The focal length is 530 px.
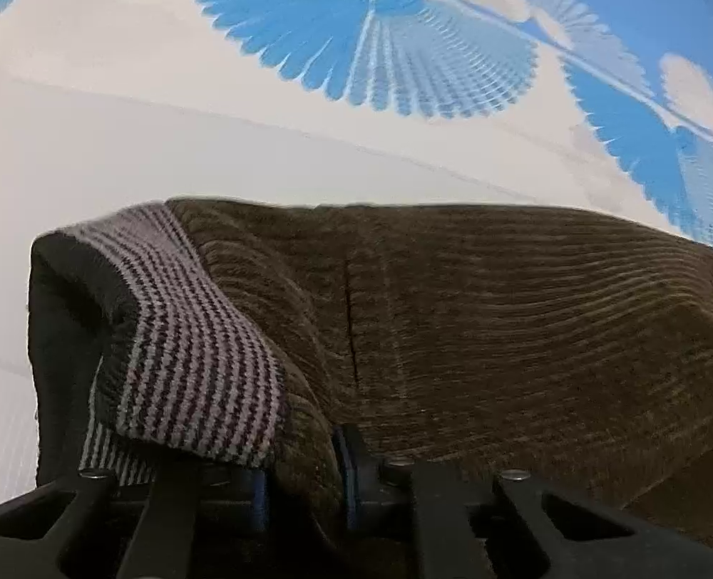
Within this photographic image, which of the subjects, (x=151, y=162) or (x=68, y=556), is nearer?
(x=68, y=556)

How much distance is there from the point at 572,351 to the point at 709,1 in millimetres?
1028

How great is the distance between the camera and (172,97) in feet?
0.851

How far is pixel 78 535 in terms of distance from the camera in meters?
0.066

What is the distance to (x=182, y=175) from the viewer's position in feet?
0.794

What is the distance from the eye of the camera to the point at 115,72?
0.254 meters

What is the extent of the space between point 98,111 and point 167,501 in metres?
0.232

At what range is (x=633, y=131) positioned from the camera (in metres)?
0.397

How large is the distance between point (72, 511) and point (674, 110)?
1.888ft

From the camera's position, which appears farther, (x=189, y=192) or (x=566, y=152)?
(x=566, y=152)

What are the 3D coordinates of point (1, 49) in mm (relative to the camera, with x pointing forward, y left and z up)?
(237, 204, 145)

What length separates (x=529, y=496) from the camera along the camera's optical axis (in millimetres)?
83

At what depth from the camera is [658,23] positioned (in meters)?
0.551

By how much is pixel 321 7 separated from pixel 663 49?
45.0cm

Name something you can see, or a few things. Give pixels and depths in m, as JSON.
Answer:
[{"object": "bed sheet", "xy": [358, 25], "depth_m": 0.333}]

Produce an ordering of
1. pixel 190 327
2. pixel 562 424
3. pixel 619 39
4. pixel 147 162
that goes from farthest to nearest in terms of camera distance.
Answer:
1. pixel 619 39
2. pixel 147 162
3. pixel 562 424
4. pixel 190 327

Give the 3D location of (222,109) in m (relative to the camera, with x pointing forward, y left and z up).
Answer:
(0.266, 0.070, 0.097)

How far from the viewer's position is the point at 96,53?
0.256 metres
